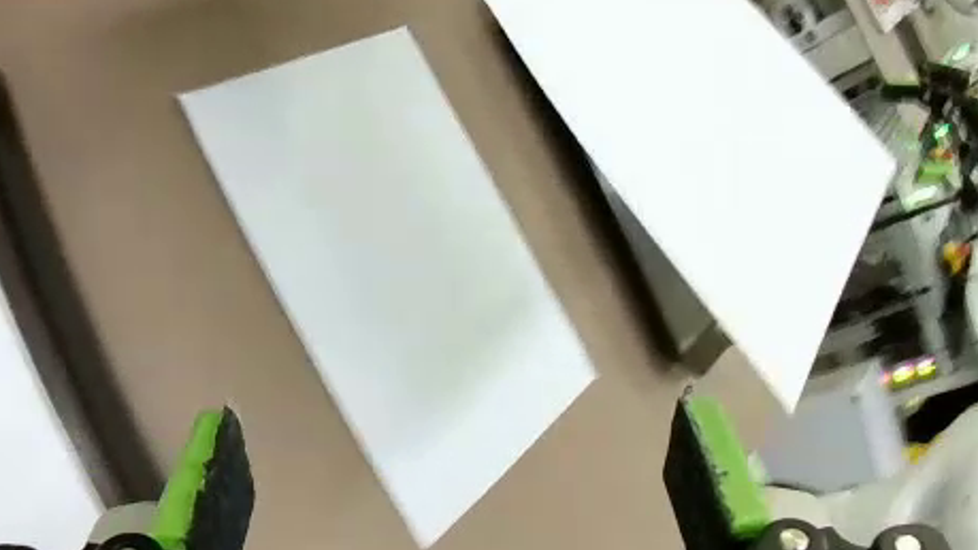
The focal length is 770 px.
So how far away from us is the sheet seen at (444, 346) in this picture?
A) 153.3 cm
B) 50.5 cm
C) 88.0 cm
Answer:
B
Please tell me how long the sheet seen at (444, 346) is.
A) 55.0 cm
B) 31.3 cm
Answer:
B
